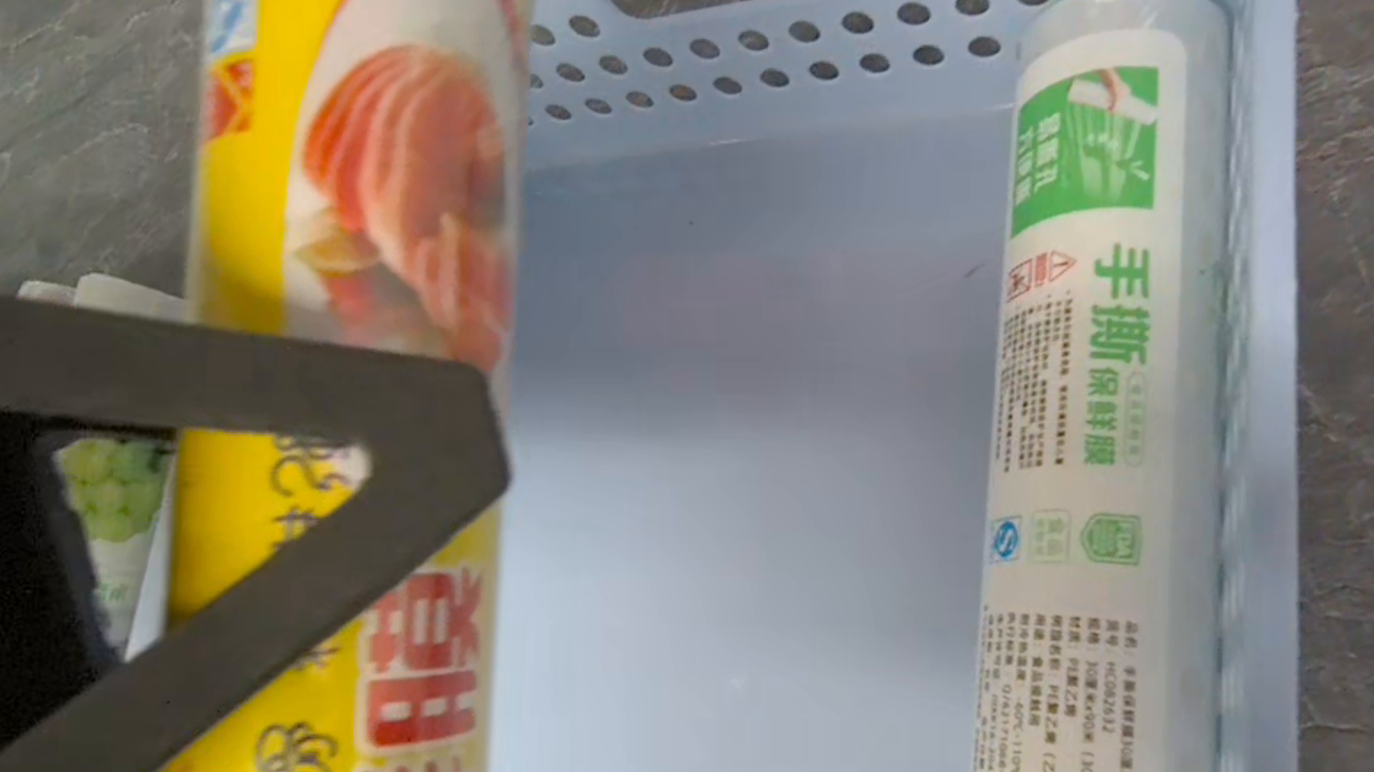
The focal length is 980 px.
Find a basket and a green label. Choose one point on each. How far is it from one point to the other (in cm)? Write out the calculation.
Basket: at (774, 144), depth ≈ 29.8 cm
Green label: at (1084, 155), depth ≈ 21.1 cm
Difference in the image plane ≈ 7.5 cm
Depth difference = 29.8 - 21.1 = 8.7 cm
Straight-line distance = √(difference in the image plane² + depth difference²) = √(7.5² + 8.7²) = 11.5 cm
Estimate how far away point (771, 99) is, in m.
0.28
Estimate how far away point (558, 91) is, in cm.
29.7
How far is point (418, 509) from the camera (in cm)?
10.9
